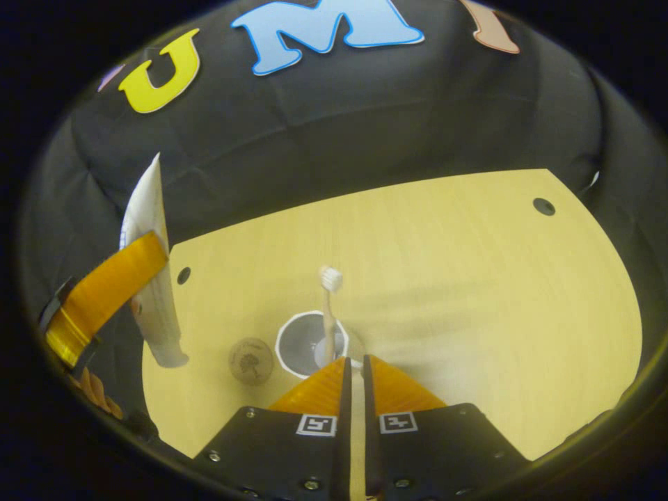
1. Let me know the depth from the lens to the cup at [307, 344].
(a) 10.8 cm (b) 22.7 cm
(b)
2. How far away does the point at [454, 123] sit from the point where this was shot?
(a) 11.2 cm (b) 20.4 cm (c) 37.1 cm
(c)
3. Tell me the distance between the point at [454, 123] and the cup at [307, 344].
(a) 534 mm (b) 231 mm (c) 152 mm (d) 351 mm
(a)
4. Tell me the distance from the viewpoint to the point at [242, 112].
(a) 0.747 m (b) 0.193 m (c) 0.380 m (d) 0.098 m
(c)
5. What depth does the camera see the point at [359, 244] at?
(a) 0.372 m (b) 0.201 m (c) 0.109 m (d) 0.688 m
(a)
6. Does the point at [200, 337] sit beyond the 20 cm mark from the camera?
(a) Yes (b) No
(a)
